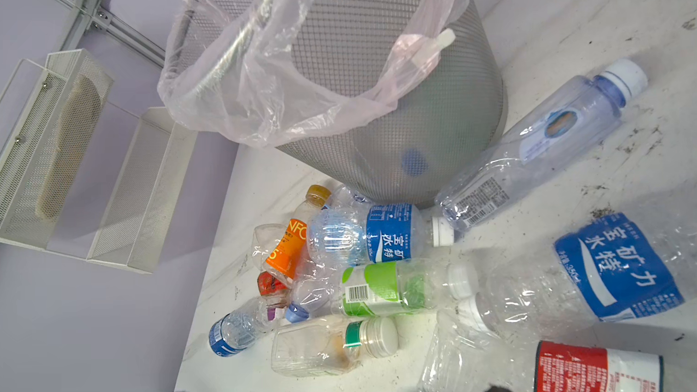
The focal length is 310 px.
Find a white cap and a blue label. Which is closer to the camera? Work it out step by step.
White cap: pixel (624, 73), depth ≈ 24.6 cm
Blue label: pixel (619, 273), depth ≈ 19.9 cm
Depths: 19.9 < 24.6
Closer to the camera: blue label
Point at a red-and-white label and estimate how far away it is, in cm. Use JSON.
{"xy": [597, 388], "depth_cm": 20.1}
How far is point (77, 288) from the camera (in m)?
0.629
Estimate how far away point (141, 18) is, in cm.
68.3
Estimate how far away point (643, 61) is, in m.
0.277
